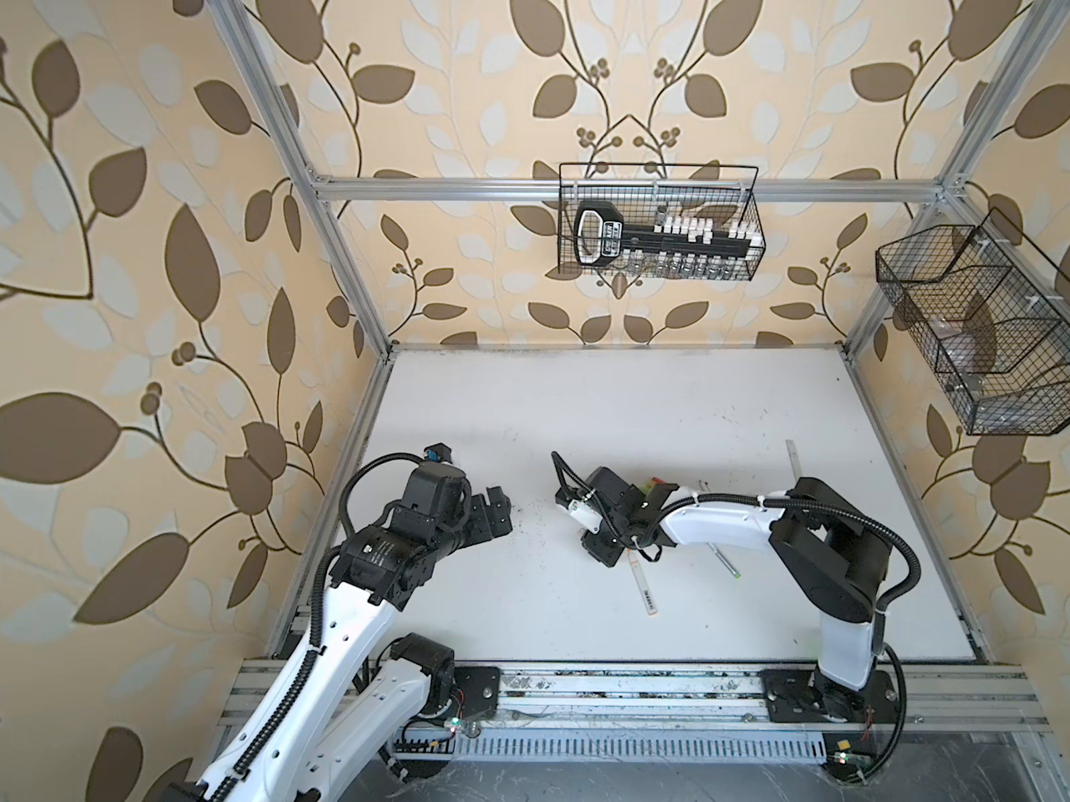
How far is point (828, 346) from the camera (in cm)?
125.0
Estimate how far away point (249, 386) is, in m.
0.804
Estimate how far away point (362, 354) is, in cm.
121.2
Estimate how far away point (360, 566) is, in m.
0.496
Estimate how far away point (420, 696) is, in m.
0.629
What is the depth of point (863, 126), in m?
0.865
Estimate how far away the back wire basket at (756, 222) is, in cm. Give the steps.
Physical span ≈ 21.5 cm
Edges: (754, 281), (757, 164)
Apparent span = √((757 - 754)² + (281 - 164)²) = 117 px
Focal length ≈ 490 px
Distance = focal length × physical span / apparent span = 490 × 21.5 / 117 = 90.0 cm
